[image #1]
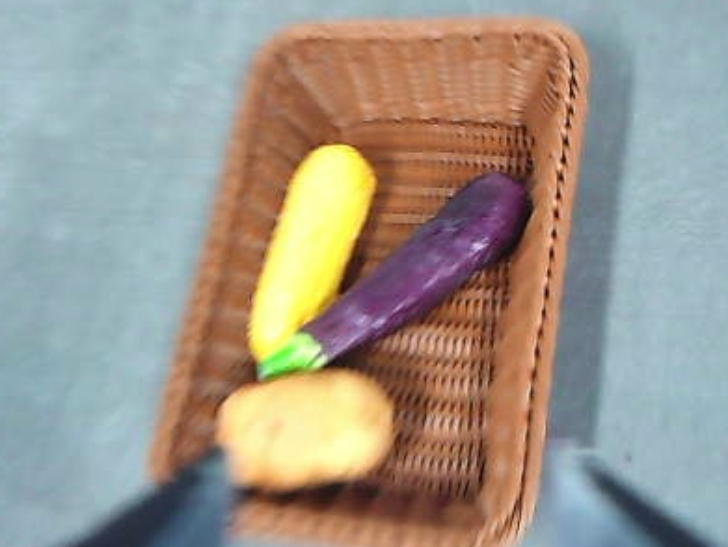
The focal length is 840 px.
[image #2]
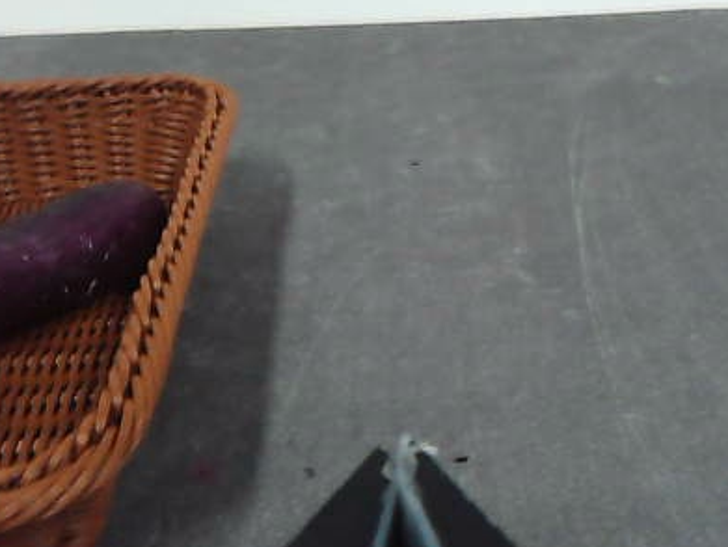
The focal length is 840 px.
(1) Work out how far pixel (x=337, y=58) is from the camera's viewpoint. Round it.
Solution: 66 cm
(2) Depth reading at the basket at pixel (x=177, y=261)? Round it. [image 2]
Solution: 29 cm
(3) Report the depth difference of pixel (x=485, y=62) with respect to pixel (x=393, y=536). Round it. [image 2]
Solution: 54 cm
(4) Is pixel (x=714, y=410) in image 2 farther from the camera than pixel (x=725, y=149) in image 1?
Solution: no
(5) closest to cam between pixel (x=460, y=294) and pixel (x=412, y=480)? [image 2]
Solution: pixel (x=412, y=480)
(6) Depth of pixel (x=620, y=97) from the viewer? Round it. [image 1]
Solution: 50 cm
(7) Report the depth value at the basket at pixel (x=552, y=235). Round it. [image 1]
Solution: 41 cm
